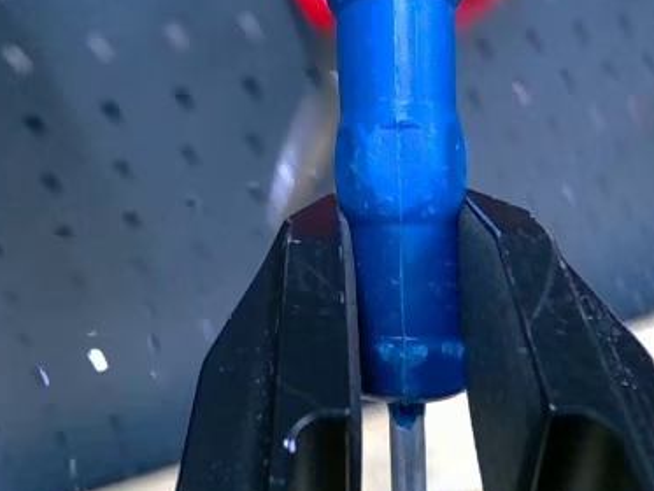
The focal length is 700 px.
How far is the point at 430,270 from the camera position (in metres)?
0.094

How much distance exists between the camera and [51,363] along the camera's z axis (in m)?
0.307

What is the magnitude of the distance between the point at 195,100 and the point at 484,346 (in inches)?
7.33

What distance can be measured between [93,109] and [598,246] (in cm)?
27.8

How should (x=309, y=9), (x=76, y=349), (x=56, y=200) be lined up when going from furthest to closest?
(x=76, y=349) > (x=56, y=200) > (x=309, y=9)

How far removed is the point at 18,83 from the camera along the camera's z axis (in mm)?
219

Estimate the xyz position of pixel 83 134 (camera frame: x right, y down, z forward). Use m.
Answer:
(-0.084, -0.039, 0.239)

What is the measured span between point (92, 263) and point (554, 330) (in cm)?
23.8

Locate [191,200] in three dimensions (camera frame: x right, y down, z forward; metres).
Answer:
(-0.053, -0.018, 0.273)

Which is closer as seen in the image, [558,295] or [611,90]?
[558,295]

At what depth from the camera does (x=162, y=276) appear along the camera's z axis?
0.294 metres

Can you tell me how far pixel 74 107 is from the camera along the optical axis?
0.231 m

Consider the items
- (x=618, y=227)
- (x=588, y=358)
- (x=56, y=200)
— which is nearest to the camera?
(x=588, y=358)

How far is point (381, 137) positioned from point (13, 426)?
0.947ft

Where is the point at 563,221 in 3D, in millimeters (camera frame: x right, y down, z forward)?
(124, -13, 359)

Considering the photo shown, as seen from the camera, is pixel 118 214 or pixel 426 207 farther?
pixel 118 214

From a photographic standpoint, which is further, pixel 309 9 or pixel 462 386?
pixel 309 9

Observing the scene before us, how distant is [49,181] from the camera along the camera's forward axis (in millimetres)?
247

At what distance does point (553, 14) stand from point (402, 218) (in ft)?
0.699

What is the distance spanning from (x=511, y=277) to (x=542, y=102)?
246 mm

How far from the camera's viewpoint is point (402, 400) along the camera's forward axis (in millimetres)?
94

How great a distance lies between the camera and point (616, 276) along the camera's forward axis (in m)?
0.406

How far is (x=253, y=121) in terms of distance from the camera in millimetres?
256
